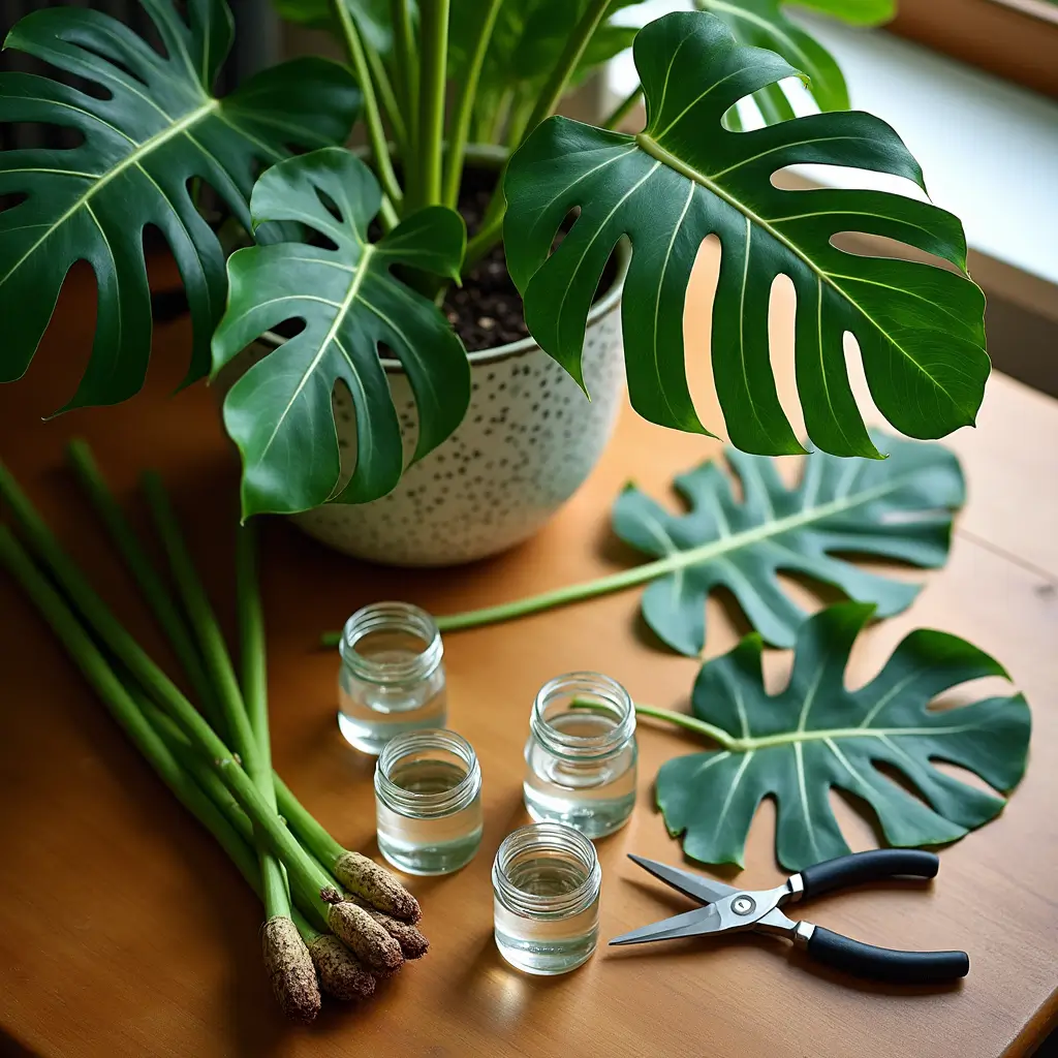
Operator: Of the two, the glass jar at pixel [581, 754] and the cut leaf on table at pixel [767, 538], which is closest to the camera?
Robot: The glass jar
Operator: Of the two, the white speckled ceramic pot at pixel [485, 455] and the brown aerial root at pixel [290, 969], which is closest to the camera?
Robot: The brown aerial root
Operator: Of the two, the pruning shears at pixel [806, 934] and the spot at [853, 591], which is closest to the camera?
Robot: The pruning shears at pixel [806, 934]
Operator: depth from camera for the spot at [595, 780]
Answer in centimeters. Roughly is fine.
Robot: 103 cm
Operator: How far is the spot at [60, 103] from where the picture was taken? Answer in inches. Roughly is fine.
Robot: 41 in
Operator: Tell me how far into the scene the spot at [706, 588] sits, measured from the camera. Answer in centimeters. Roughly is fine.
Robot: 117 cm
